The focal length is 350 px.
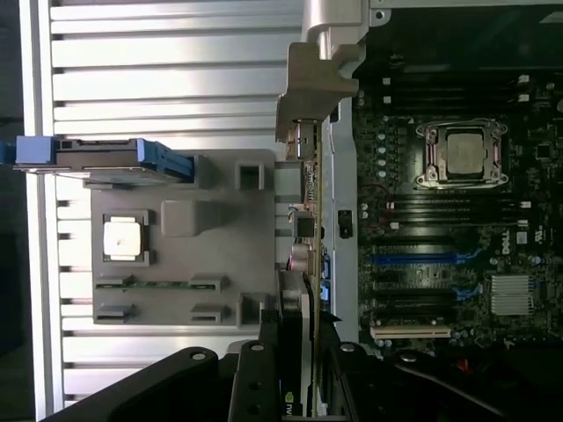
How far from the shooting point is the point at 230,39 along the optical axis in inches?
16.14

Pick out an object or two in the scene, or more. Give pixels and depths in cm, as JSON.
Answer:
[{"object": "chip", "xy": [123, 239], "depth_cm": 39.5}, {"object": "bent silver bracket", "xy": [321, 78], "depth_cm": 11.5}, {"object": "hard drive", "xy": [113, 158], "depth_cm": 25.7}, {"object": "finned heat sink", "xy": [510, 294], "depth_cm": 38.3}, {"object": "gpu", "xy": [308, 229], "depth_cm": 14.7}, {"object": "square metal processor socket", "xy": [464, 154], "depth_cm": 38.0}]

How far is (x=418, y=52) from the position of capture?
33.6 centimetres

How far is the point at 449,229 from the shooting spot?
0.39 metres

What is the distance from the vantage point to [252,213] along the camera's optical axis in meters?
0.41

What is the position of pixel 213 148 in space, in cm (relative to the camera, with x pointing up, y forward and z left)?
(8.0, 41.4, 8.1)

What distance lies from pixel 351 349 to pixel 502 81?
0.40 m

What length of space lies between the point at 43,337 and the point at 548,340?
60.1 centimetres

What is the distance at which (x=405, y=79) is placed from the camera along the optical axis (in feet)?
1.25

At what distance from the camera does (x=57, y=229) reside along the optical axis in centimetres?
42.1

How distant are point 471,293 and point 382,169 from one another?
0.17 meters

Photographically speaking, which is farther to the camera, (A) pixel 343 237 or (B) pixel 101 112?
(B) pixel 101 112

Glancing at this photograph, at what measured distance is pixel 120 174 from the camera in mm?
285

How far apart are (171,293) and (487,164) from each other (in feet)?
1.27

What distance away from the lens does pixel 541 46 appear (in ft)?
1.07

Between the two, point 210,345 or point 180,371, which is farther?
point 210,345

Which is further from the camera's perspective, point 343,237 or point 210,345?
point 210,345

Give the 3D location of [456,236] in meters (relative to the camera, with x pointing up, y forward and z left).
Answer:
(-0.024, 0.389, -0.199)
